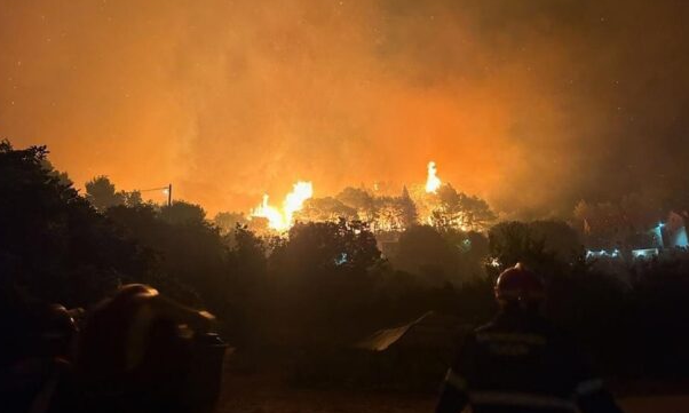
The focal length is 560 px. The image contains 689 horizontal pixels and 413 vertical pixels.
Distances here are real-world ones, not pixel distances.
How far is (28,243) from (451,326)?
16953 mm

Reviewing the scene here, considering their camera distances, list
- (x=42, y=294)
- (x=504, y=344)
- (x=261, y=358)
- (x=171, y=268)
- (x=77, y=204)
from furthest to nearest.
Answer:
(x=171, y=268), (x=261, y=358), (x=77, y=204), (x=42, y=294), (x=504, y=344)

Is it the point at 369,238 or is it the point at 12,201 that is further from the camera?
the point at 369,238

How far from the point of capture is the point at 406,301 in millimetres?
36152

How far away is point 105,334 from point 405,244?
69.2 m

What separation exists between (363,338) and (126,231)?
549 inches

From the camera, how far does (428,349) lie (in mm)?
24184

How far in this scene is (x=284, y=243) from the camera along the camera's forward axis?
47616 mm

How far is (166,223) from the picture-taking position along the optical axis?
1928 inches

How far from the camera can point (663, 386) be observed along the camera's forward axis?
2240 cm

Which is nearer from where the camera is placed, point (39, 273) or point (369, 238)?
point (39, 273)

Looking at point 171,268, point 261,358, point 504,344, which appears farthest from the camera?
point 171,268

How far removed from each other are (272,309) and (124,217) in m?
15.9

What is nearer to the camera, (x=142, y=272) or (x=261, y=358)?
(x=142, y=272)

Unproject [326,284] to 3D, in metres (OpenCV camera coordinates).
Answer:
(-1.30, 5.71, 41.16)

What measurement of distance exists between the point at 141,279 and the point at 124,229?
296 centimetres

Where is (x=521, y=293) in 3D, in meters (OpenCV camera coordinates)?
(1.05, 0.52, 3.34)

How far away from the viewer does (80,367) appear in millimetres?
2577

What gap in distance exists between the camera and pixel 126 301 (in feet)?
8.62

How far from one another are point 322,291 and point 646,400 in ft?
82.3

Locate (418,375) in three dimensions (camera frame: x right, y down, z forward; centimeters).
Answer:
(302, 692, 2295)

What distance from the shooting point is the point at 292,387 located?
23.9 m

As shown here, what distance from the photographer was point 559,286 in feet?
104
